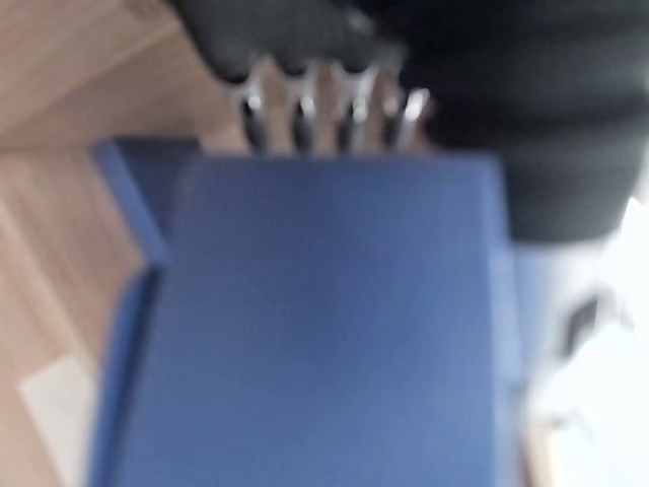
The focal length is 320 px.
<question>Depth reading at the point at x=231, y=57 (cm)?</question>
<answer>about 8.1 cm</answer>
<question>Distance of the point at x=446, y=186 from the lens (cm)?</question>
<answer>about 6.4 cm</answer>
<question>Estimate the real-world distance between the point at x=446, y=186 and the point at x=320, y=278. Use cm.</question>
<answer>about 3.2 cm</answer>
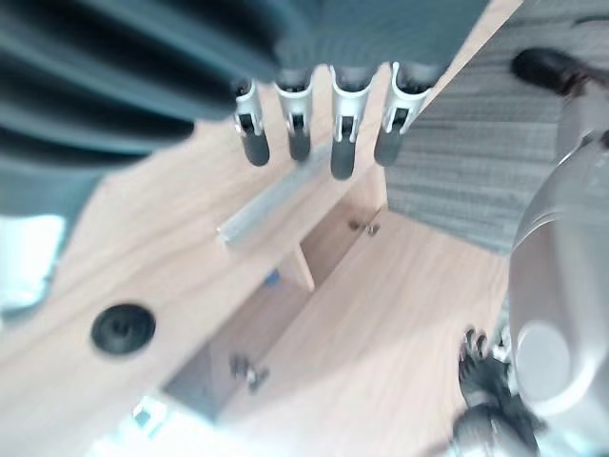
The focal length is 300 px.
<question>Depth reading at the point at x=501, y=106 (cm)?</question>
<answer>about 79.1 cm</answer>
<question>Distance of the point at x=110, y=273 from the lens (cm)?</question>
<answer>about 23.3 cm</answer>
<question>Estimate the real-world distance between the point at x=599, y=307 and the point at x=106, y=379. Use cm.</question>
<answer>about 39.9 cm</answer>
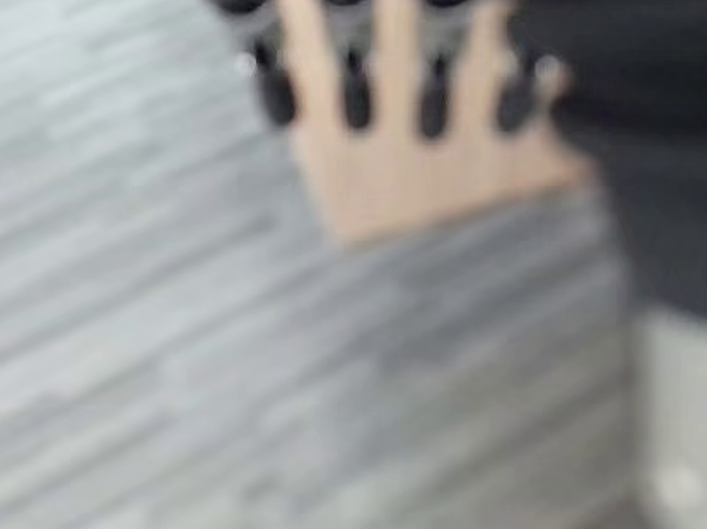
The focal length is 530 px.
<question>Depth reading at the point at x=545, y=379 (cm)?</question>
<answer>about 52.0 cm</answer>
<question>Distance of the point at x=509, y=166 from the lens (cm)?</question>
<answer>about 59.3 cm</answer>
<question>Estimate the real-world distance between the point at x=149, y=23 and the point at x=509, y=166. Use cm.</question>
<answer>about 78.4 cm</answer>
